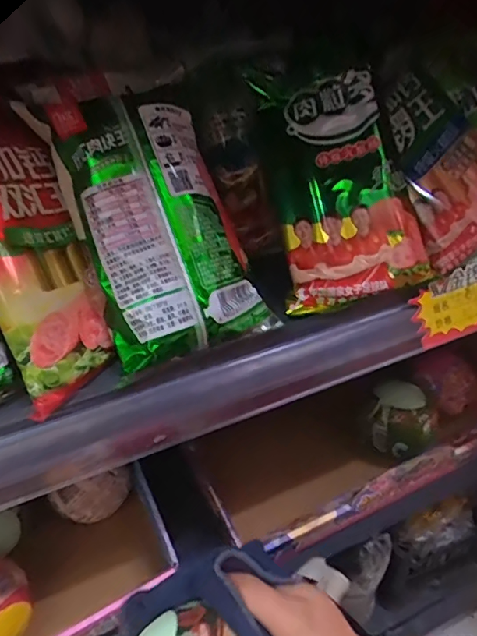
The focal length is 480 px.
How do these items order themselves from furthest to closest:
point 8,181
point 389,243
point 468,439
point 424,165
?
point 468,439, point 424,165, point 389,243, point 8,181

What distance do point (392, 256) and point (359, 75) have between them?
0.485ft

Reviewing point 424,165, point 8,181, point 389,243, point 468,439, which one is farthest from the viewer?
point 468,439

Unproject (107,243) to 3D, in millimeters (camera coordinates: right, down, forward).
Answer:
(-85, -48, 312)

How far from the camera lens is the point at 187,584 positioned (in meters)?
0.28

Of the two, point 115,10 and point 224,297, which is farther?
point 115,10

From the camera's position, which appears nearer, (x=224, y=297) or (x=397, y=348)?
(x=224, y=297)

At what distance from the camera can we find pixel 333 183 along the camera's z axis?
390mm

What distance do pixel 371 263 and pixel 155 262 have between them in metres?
0.17

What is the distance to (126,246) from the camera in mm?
313

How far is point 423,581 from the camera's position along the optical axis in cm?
74.2

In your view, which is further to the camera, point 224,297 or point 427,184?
point 427,184

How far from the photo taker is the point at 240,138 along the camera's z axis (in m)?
0.43

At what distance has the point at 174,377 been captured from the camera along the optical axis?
0.34 metres

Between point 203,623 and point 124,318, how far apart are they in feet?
0.59

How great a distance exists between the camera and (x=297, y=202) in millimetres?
395

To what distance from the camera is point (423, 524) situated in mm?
694

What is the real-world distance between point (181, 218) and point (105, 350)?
0.10 m

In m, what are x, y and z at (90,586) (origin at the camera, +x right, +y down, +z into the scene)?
(-0.156, 0.283, 0.511)

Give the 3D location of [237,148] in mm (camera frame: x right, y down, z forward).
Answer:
(-1, -151, 432)

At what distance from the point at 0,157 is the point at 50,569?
44.7cm

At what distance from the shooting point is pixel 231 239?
0.41 m

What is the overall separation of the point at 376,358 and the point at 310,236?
11.0cm
